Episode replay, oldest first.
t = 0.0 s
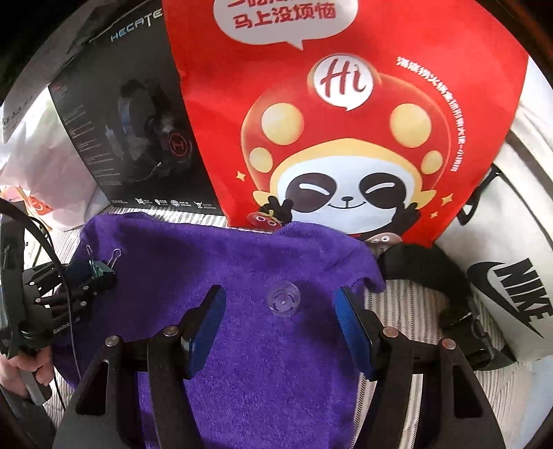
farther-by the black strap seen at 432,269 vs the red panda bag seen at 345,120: 0.061 m.
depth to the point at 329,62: 0.082 m.
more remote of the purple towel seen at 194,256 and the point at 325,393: The purple towel seen at 194,256.
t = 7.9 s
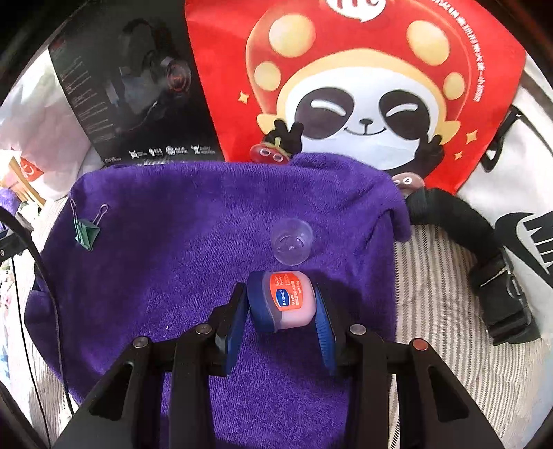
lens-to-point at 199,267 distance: 0.143 m.
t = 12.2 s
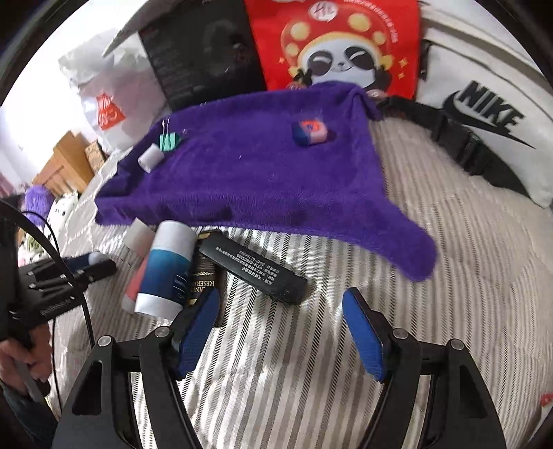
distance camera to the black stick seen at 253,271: 0.137 m.
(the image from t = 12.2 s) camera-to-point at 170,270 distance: 0.134 m.
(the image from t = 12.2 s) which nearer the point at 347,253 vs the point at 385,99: The point at 347,253.
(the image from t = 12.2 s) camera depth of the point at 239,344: 0.126 m.
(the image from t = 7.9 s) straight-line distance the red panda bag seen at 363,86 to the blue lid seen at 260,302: 0.138 m.
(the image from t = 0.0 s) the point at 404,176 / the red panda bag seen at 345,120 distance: 0.057 m.
